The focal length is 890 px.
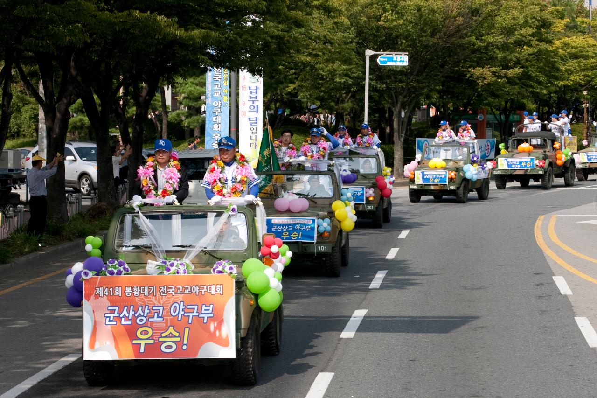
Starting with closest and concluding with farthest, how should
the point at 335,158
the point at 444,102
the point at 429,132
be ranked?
the point at 335,158, the point at 444,102, the point at 429,132

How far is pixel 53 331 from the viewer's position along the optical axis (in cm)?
968

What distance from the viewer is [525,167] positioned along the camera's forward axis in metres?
34.2

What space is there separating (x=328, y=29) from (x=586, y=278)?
26874 mm

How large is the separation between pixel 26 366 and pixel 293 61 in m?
29.1

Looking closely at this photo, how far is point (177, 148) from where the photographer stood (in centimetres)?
4884

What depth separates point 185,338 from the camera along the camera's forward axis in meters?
6.79

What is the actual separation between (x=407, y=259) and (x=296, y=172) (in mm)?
2683

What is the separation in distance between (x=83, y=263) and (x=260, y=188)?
753 centimetres

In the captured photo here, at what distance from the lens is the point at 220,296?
268 inches

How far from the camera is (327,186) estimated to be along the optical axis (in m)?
14.8

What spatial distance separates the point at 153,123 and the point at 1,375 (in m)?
54.0

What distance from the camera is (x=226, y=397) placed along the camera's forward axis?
22.7 feet

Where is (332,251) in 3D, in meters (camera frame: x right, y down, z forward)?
(0.52, 0.79, 13.42)

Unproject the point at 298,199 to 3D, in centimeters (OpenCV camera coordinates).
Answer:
(0, 0, 1377)

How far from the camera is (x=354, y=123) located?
52.8 meters

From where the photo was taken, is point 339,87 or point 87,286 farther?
point 339,87

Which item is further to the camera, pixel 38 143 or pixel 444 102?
pixel 444 102

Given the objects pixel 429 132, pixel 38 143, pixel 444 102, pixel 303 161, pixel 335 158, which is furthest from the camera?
pixel 429 132

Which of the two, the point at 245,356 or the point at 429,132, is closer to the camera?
the point at 245,356

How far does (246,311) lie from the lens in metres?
6.96

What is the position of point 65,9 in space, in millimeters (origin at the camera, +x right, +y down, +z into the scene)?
(-3706, -3014, 14094)

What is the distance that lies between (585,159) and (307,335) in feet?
116
